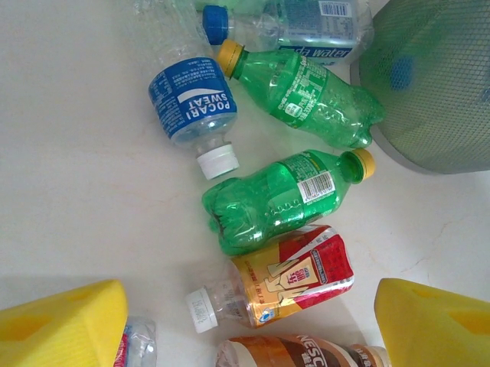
Q1. If I exchange the positions of the Pocari Sweat bottle located at <191, 99> and the red-gold bottle located at <287, 279>, which way does the Pocari Sweat bottle located at <191, 99> travel in this photo, left or right?
A1. right

Q2. Exchanging the Pocari Sweat bottle located at <191, 99> with the red-gold bottle located at <287, 279>, does the Pocari Sweat bottle located at <191, 99> travel toward the image's left or right side?
A2. right

